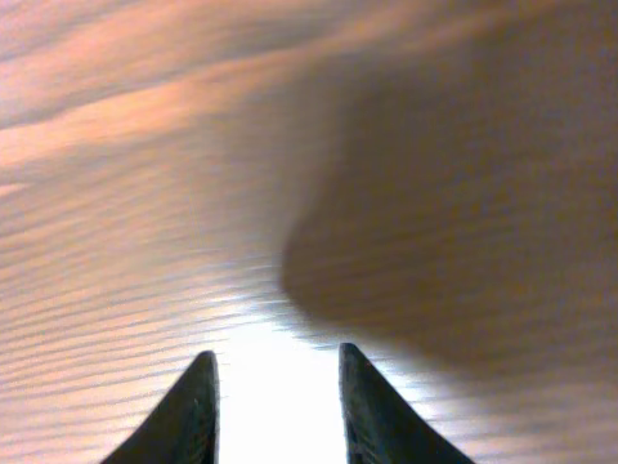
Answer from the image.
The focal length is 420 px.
**Question:** Is the point at (x=142, y=280) more than 9.1 cm from where the picture was taken? (yes/no)
**Answer:** Yes

**Question:** Say the depth of the point at (x=550, y=389). Tell me briefly.
**Answer:** Maybe 12.0 cm.

**Question:** depth of the point at (x=52, y=47)
Tell me briefly.
**Answer:** Around 14.2 cm.

**Question:** If I'm looking through this camera, how far away is the point at (x=381, y=214)? Tell me briefly.
**Answer:** Somewhere near 12.5 cm.

**Question:** Of the point at (x=106, y=169) and the point at (x=617, y=370), which is a longer way from the camera? Tell me briefly.
**Answer:** the point at (x=106, y=169)

**Question:** camera to the point at (x=245, y=410) distance pls
Tell me briefly.
**Answer:** Somewhere near 13.6 cm.

